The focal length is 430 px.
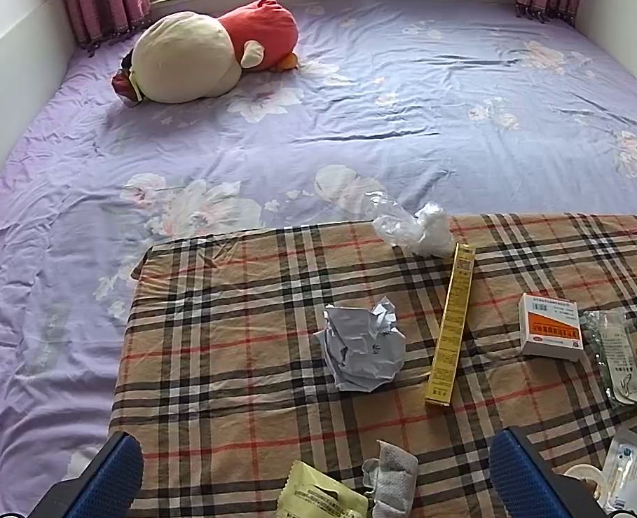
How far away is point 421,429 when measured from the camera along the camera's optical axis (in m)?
0.274

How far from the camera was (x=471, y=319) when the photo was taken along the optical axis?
332 mm

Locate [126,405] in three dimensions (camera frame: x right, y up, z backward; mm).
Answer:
(-149, -110, -295)

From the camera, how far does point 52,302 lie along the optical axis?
2.138 feet

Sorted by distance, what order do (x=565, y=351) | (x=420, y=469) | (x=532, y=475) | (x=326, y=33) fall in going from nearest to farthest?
(x=532, y=475)
(x=420, y=469)
(x=565, y=351)
(x=326, y=33)

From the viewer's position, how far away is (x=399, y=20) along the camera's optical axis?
145.1cm

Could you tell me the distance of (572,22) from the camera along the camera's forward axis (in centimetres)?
149.7

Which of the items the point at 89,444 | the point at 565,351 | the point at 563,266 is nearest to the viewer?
the point at 565,351

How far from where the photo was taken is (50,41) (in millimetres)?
1198

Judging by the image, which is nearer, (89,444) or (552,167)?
(89,444)

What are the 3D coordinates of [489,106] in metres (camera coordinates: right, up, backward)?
(0.454, 0.419, -1.048)

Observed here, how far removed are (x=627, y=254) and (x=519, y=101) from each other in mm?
871

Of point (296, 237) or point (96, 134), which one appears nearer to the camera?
point (296, 237)

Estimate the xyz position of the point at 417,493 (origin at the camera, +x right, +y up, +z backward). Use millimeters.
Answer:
(65, -150, -244)

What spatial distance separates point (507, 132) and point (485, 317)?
79.9 cm

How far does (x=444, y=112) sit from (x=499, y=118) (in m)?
0.147

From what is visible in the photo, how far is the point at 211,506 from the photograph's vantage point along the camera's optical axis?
244 millimetres

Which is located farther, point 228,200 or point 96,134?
point 96,134

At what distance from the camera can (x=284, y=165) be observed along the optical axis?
0.886 m

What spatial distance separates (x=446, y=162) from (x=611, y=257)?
54.4cm

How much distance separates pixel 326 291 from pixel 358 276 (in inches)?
1.22

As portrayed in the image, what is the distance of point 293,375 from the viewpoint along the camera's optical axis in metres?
0.307

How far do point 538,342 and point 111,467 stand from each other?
11.85 inches
